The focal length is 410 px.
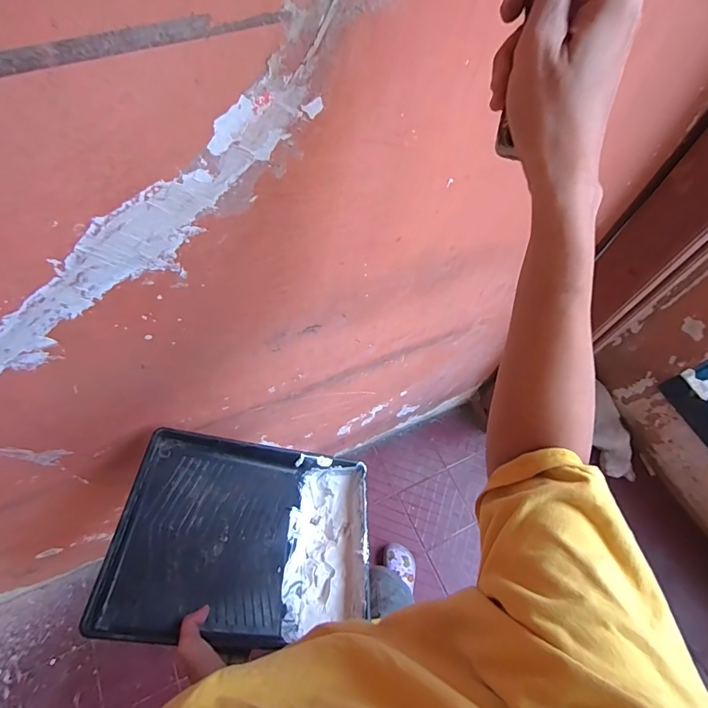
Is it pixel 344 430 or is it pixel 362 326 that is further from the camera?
pixel 344 430

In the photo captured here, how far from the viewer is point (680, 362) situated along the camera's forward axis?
123.4 cm

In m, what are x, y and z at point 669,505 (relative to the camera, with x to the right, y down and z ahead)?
(1.100, 0.527, 1.440)

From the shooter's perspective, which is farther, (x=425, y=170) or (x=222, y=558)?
(x=222, y=558)

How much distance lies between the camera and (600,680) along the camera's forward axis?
18.7cm

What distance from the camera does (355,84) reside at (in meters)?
0.330

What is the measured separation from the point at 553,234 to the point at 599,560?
7.62 inches

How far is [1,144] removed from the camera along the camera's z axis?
26.5cm

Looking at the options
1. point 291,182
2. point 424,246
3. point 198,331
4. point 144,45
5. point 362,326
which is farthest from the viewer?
point 362,326

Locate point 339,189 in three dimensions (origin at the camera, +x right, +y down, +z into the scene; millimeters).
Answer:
(-15, -164, 412)

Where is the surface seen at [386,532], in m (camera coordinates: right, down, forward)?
(0.108, 0.592, 1.371)

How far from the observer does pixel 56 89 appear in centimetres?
25.4

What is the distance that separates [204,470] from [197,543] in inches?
4.37

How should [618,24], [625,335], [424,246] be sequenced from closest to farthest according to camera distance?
[618,24] → [424,246] → [625,335]

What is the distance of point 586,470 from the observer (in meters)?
0.284

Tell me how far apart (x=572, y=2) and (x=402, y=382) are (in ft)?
2.880

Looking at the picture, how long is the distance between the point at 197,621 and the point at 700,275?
137.3 cm

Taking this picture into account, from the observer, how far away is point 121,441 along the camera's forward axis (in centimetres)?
67.0

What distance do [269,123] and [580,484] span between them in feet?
1.141

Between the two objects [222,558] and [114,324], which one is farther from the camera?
[222,558]

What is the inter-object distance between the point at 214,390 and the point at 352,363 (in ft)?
0.845

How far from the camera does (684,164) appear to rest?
613 millimetres

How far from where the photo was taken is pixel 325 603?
614 millimetres
